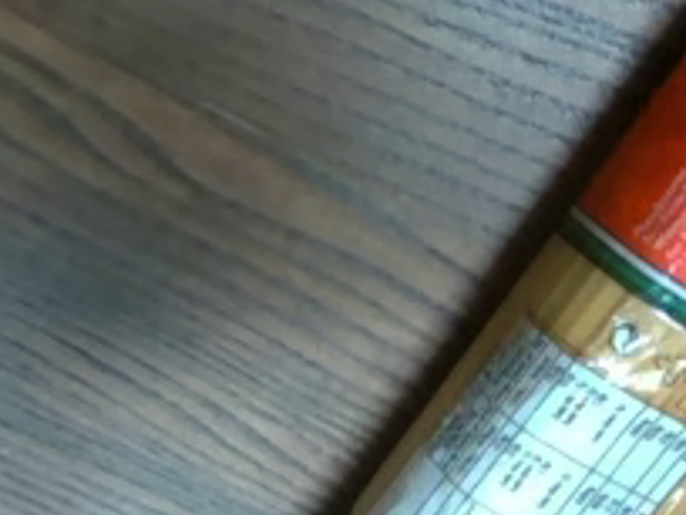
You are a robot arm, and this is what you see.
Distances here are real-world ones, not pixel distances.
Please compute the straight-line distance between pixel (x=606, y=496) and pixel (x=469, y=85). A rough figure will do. The distance is about 8 cm.
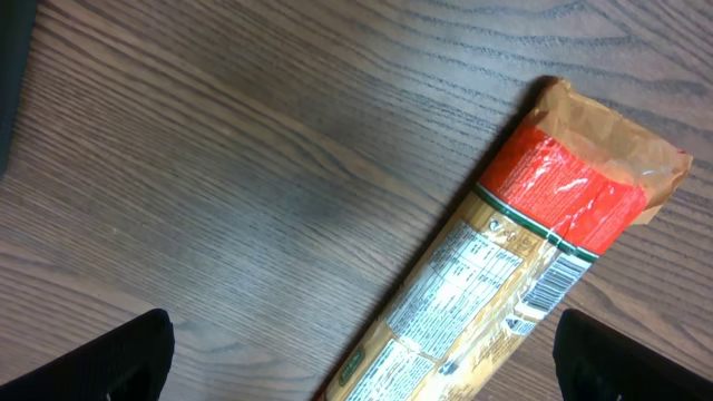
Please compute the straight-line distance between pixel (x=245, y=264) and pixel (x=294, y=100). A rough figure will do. The distance is about 11 cm.
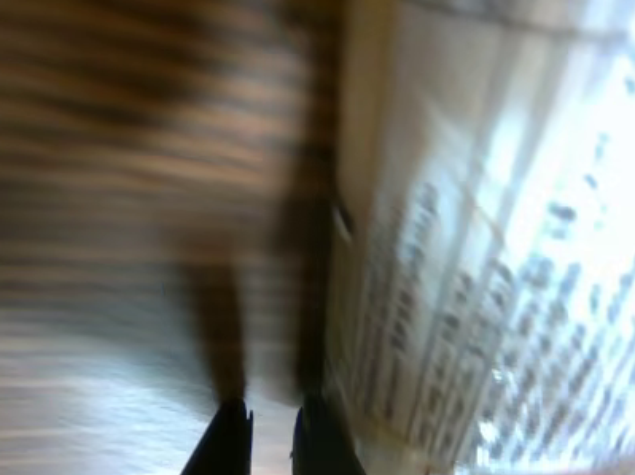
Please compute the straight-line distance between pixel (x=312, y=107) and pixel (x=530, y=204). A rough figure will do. The distance is about 3 cm.
